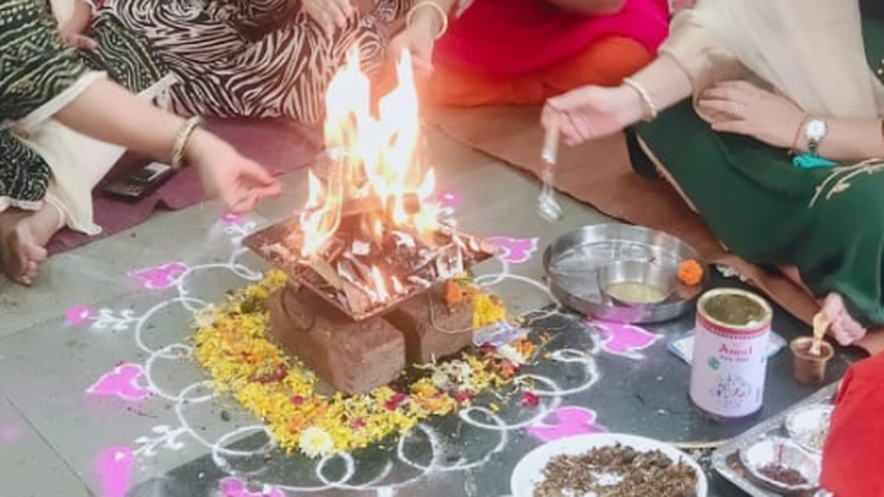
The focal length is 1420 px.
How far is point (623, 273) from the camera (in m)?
3.18
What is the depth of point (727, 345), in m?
2.62
